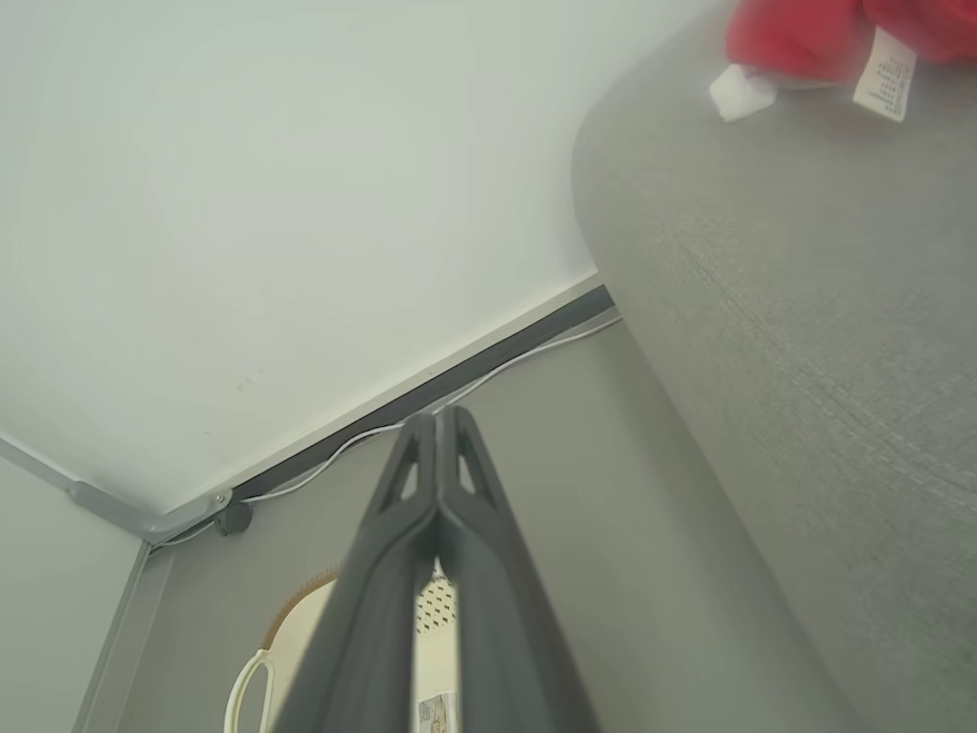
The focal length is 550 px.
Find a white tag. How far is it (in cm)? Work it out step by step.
Pixel: (884, 86)
Opposite edges: (876, 111), (901, 42)
Size in pixels = √((901 − 876)² + (111 − 42)²) = 73 px
Physical size ≈ 3.1 cm
Distance from the camera = focal length × physical size ÷ size in pixels = 550 × 3.1 ÷ 73 = 23.4 cm
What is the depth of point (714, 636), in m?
0.48
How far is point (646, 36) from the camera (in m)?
0.63
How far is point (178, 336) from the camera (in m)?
0.84
